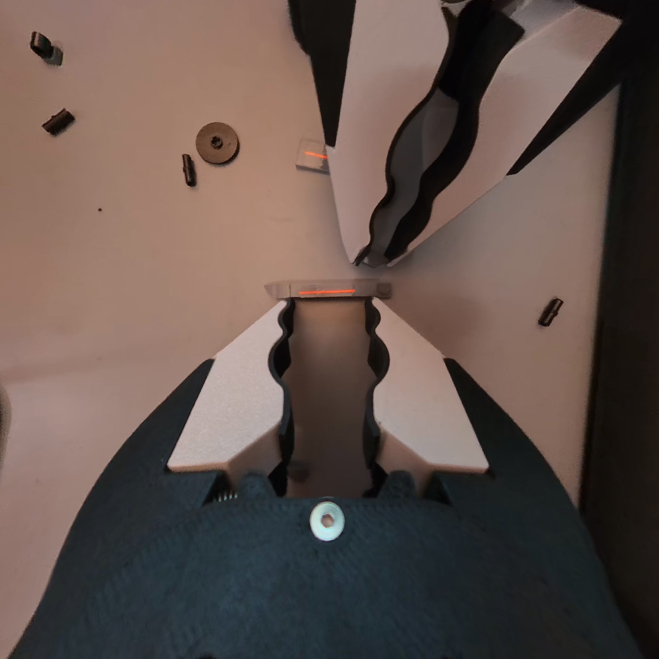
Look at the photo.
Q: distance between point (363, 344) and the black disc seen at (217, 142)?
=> roughly 14.1 cm
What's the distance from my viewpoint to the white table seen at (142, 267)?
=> roughly 15.7 cm
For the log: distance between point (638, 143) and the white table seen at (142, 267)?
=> roughly 28.1 cm
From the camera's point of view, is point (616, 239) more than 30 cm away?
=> nope
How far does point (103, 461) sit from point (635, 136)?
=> roughly 34.2 cm
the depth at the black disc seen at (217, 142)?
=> roughly 15.7 cm
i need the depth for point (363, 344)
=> roughly 15.7 cm
